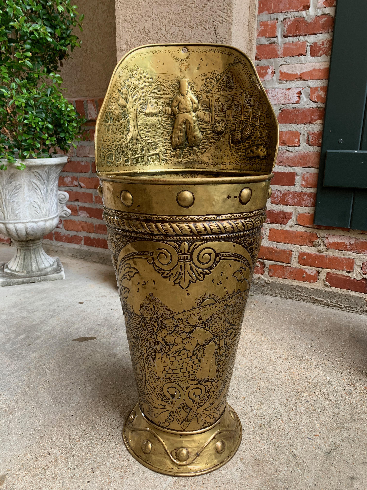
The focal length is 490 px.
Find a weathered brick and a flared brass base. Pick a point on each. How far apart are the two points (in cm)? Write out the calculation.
Weathered brick: pixel (326, 261), depth ~ 151.2 cm
Flared brass base: pixel (182, 444), depth ~ 93.5 cm
Gap in the image plane ~ 55.2 cm
Depth gap = 151.2 - 93.5 = 57.7 cm
Total distance = sqrt(gap in the image plane**2 + depth gap**2) = sqrt(55.2**2 + 57.7**2) = 79.9 cm
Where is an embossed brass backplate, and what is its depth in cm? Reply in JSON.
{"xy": [186, 113], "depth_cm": 104.0}
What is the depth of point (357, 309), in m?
1.498
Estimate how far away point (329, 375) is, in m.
1.180
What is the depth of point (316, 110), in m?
1.430
